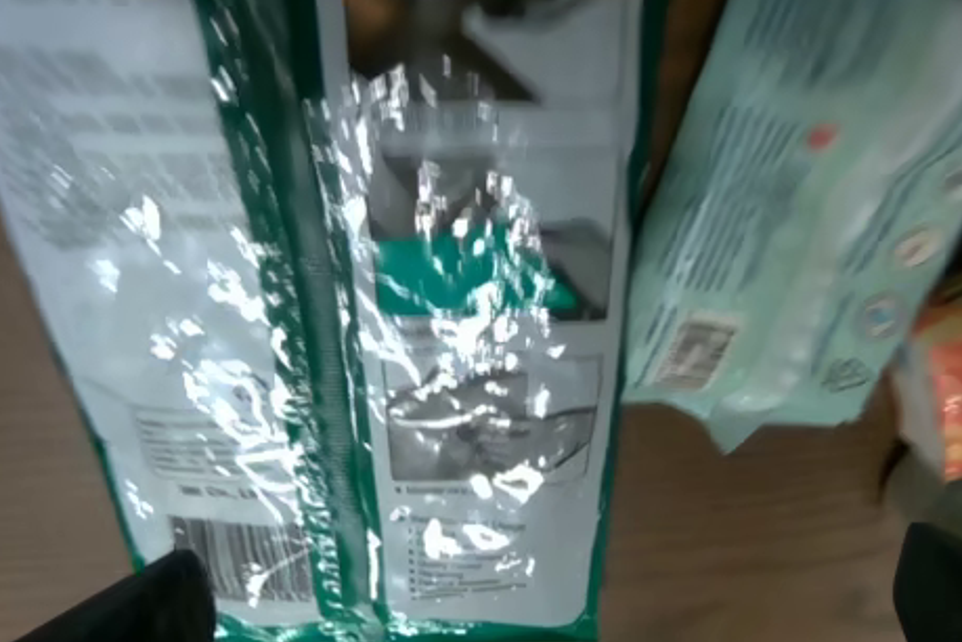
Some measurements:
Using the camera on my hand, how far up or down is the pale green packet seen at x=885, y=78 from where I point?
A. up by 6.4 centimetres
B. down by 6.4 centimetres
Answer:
A. up by 6.4 centimetres
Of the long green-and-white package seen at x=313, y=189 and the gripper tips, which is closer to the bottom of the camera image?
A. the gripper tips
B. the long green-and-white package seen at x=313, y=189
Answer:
A. the gripper tips
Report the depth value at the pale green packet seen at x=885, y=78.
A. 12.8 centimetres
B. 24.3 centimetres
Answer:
A. 12.8 centimetres
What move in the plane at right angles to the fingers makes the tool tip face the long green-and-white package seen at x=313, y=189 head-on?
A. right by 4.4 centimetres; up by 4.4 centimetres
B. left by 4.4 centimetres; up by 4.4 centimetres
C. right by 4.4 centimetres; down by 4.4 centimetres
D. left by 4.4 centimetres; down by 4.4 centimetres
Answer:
B. left by 4.4 centimetres; up by 4.4 centimetres
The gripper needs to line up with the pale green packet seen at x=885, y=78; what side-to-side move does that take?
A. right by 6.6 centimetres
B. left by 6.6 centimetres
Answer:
A. right by 6.6 centimetres
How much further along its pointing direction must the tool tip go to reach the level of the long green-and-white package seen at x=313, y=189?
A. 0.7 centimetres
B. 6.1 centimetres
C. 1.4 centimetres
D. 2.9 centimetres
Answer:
B. 6.1 centimetres
